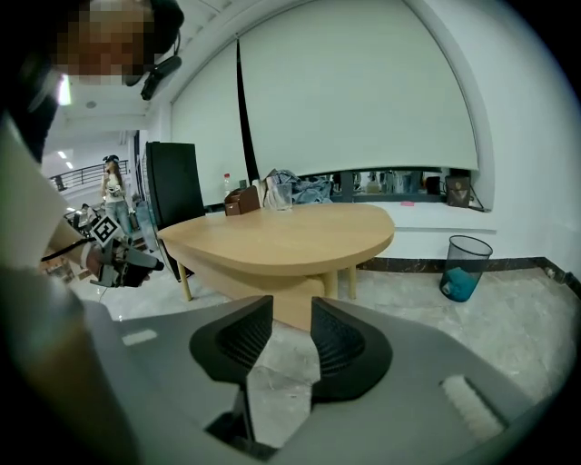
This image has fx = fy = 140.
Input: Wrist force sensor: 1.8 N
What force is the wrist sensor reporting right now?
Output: The wrist sensor is reporting a force of 1.8 N.
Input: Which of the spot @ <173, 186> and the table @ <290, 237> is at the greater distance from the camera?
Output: the spot @ <173, 186>
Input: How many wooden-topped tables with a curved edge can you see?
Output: There is one wooden-topped table with a curved edge.
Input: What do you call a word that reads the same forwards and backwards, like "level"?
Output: A word that reads the same in both directions is called a palindrome.
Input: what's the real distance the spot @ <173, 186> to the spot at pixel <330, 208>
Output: 1.063m
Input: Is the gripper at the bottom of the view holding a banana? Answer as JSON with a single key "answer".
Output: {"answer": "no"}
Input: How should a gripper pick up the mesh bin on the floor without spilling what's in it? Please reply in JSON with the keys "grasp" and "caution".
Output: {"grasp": "pinch the rim from above", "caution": "lift slowly and keep it upright so the contents stay inside"}
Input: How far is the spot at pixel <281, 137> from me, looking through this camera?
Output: 0.966m
